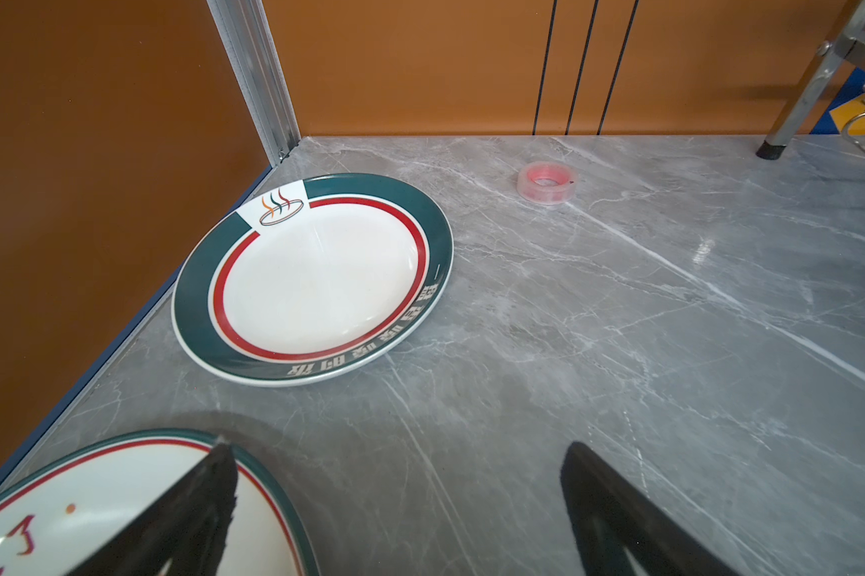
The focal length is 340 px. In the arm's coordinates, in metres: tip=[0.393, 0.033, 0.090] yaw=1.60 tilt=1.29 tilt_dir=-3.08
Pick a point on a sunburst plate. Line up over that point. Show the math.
Sunburst plate: pixel (89, 506)
Spot straight below the gripper: (414, 534)
Gap right in the picture ≈ -0.156 m
Gap up in the picture ≈ 0.013 m
Picture right, in the arm's axes = (cos(yaw), sin(yaw)) = (cos(1.60), sin(1.60)) = (-0.029, 1.000)
Picture up, in the arm's axes = (-sin(yaw), cos(yaw)) = (-1.000, -0.029)
Move = gap right × picture right + gap up × picture up = -0.156 × (-0.029, 1.000) + 0.013 × (-1.000, -0.029) = (-0.008, -0.156) m
New position = tip + move = (0.393, 0.033) + (-0.008, -0.156) = (0.385, -0.123) m
Length of the move = √((-0.008)² + (-0.156)²) = 0.156 m
Already lined up (within 0.02 m)? 0.156 ≥ 0.02, so no
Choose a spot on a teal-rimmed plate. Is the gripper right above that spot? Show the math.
Teal-rimmed plate: pixel (317, 278)
Spot straight below the gripper: (414, 534)
Gap right in the picture ≈ -0.069 m
Gap up in the picture ≈ 0.150 m
Picture right, in the arm's axes = (cos(yaw), sin(yaw)) = (cos(1.60), sin(1.60)) = (-0.029, 1.000)
Picture up, in the arm's axes = (-sin(yaw), cos(yaw)) = (-1.000, -0.029)
Move = gap right × picture right + gap up × picture up = -0.069 × (-0.029, 1.000) + 0.150 × (-1.000, -0.029) = (-0.148, -0.073) m
New position = tip + move = (0.393, 0.033) + (-0.148, -0.073) = (0.245, -0.040) m
Length of the move = √((-0.148)² + (-0.073)²) = 0.165 m
Lined up (within 0.02 m)? 0.165 ≥ 0.02, so no
